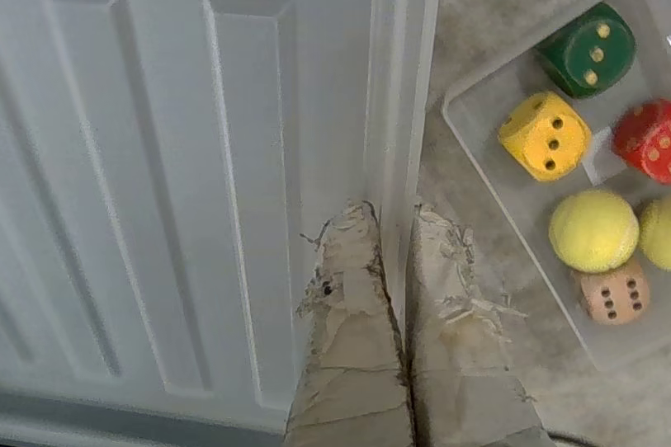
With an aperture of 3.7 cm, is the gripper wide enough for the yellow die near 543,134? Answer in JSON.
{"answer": false}
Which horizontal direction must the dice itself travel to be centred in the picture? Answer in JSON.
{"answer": "left"}
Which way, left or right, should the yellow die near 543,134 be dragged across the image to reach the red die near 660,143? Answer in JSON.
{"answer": "right"}
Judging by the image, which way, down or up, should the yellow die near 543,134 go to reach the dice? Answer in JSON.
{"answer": "up"}
